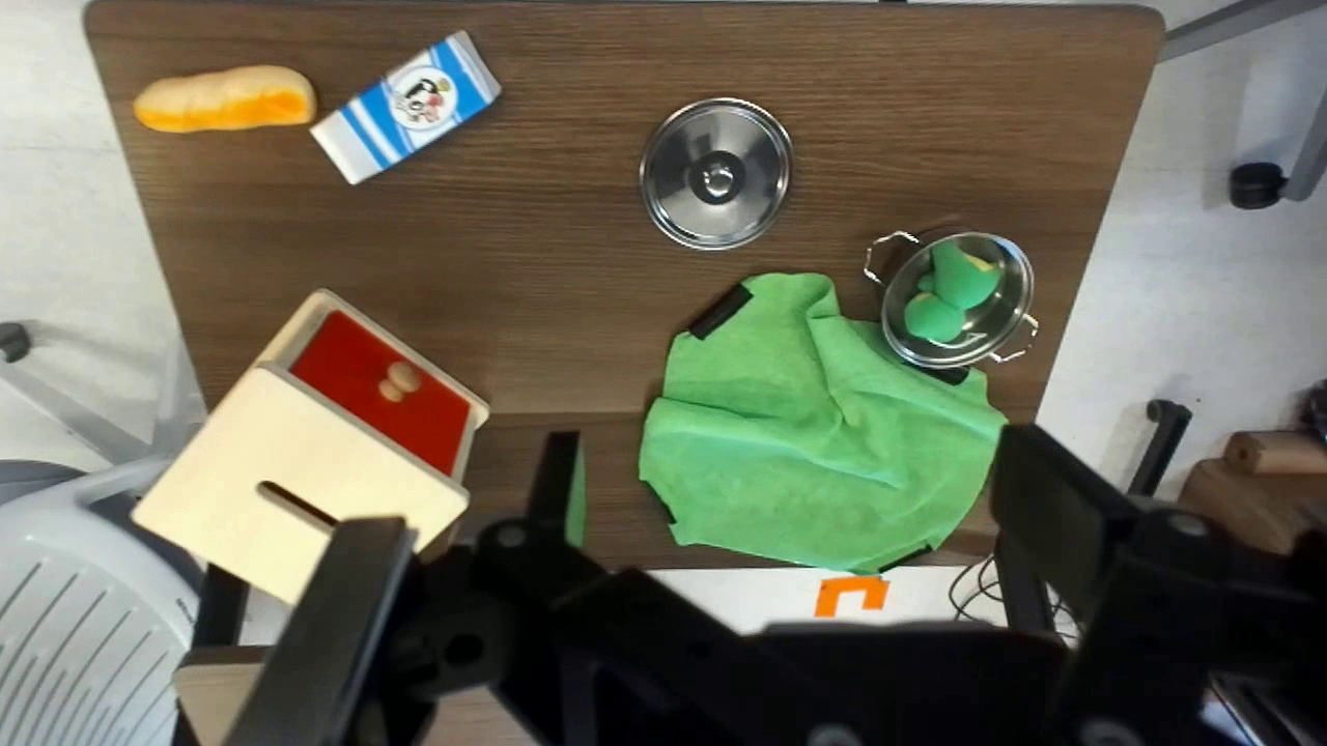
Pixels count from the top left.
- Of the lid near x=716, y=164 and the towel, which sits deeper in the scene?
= towel
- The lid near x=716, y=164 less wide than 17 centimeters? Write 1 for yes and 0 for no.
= 1
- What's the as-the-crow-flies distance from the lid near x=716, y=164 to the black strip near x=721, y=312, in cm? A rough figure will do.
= 10
